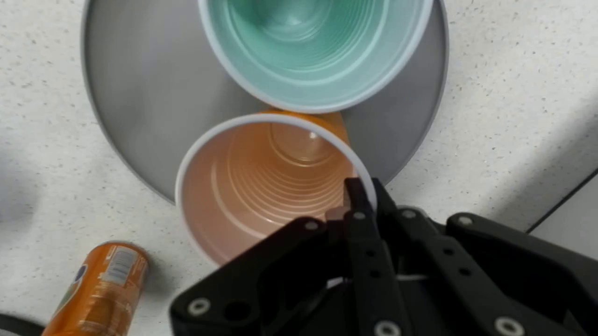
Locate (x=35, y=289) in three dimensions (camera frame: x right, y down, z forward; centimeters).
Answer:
(-26.4, 12.5, 33.9)

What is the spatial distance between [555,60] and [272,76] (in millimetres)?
267

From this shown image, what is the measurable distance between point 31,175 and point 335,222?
0.919 ft

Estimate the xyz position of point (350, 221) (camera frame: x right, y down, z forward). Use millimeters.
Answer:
(17, 20, 119)

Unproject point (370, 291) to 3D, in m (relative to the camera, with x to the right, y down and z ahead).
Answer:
(0.016, 0.030, 0.080)

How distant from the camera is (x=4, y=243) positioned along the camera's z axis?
1.011 ft

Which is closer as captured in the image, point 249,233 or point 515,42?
point 249,233

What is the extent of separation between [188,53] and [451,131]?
0.767 feet

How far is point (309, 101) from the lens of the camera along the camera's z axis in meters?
0.156

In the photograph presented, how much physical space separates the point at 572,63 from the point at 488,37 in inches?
3.44

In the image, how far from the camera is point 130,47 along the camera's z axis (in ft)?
0.782

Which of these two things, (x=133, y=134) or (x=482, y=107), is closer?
(x=133, y=134)

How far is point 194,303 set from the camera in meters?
0.085

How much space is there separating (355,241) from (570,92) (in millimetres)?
320

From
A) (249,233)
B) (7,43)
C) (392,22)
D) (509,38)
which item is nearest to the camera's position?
(392,22)

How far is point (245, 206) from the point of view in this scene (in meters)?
0.205

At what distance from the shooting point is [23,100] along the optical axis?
0.251 meters

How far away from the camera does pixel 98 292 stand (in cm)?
27.1

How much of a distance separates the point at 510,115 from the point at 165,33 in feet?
0.983

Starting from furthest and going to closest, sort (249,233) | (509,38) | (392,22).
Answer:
(509,38)
(249,233)
(392,22)

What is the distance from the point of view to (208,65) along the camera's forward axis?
0.829 feet

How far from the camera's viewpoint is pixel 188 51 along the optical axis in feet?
0.807
